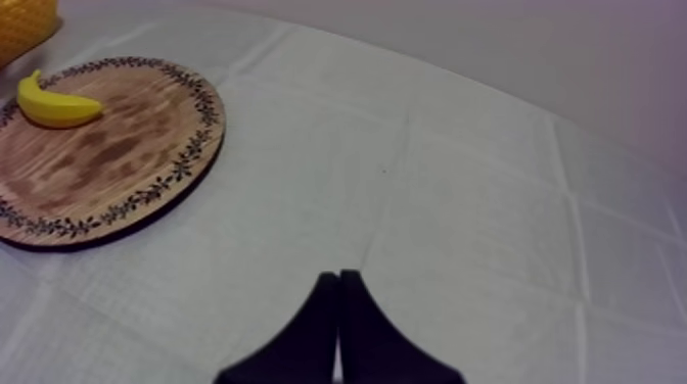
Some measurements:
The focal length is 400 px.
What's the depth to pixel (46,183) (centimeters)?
28.2
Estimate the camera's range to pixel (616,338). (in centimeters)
31.4
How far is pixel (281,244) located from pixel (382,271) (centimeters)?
8.4
